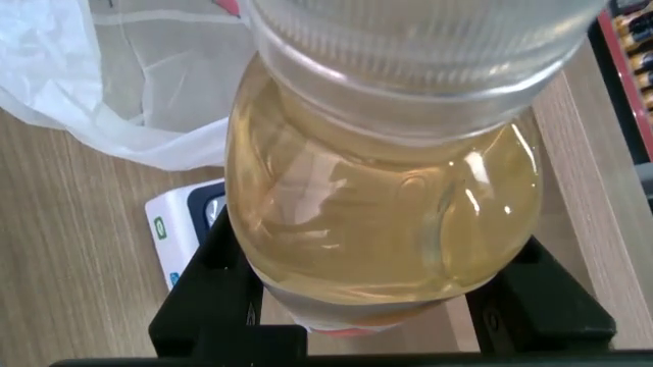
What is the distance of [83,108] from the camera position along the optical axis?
0.193 m

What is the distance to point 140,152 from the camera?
0.690ft

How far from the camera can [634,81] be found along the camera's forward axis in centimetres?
138.0

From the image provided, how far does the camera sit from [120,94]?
28.8 centimetres

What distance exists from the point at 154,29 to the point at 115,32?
0.109 feet

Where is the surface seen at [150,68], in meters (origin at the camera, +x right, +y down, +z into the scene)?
(-0.162, -0.104, 0.306)

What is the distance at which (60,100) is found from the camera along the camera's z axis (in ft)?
0.613

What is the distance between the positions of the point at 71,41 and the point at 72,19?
0.46 inches

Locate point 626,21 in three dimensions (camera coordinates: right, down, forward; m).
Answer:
(1.315, -0.692, 1.428)

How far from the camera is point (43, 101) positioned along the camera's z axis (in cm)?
18.4

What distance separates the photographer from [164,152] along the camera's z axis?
8.68 inches

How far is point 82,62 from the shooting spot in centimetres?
17.9
